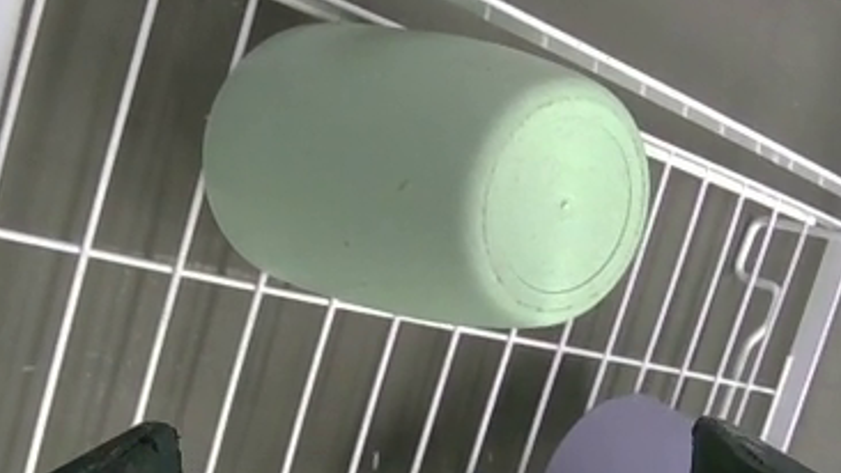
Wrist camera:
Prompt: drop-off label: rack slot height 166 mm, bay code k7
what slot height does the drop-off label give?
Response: the label gives a slot height of 166 mm.

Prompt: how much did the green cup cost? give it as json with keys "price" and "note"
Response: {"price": null, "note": "can't tell the price from the photo"}

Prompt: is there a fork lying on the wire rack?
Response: no, there isn't

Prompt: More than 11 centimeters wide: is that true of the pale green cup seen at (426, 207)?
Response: no

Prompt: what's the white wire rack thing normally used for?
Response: it's normally used for holding things like dishes while letting water drain and air get through.

